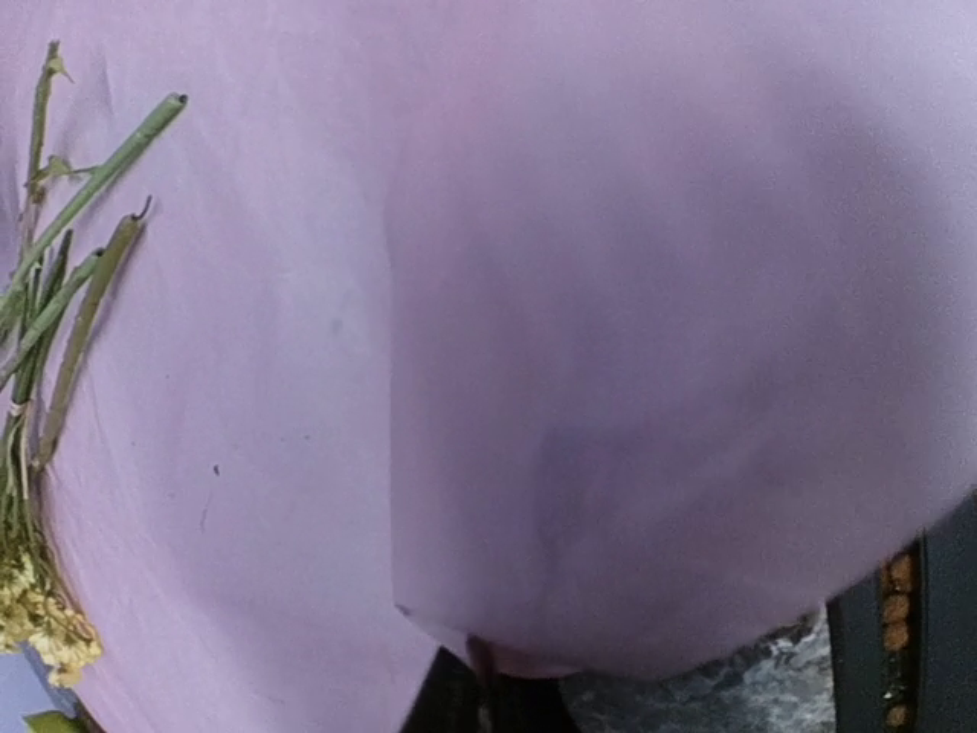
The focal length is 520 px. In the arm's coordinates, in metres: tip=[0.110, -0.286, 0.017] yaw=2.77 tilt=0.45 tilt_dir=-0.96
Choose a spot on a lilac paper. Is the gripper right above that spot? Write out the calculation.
Lilac paper: at (683, 222)
Spot straight below the gripper: (499, 627)
Error right in the image ~ 0.030 m
Error up in the image ~ 0.077 m
Image right, in the arm's axes = (cos(yaw), sin(yaw)) = (cos(2.77), sin(2.77)) = (-0.932, 0.363)
Image up, in the arm's axes = (-sin(yaw), cos(yaw)) = (-0.363, -0.932)
Move = error right * image right + error up * image up = 0.030 * (-0.932, 0.363) + 0.077 * (-0.363, -0.932) = (-0.056, -0.061) m
New position = tip + move = (0.110, -0.286) + (-0.056, -0.061) = (0.054, -0.347) m
Distance to move = sqrt((-0.056)**2 + (-0.061)**2) = 0.083 m
Lined up (within 0.02 m)? 0.083 >= 0.02, so no
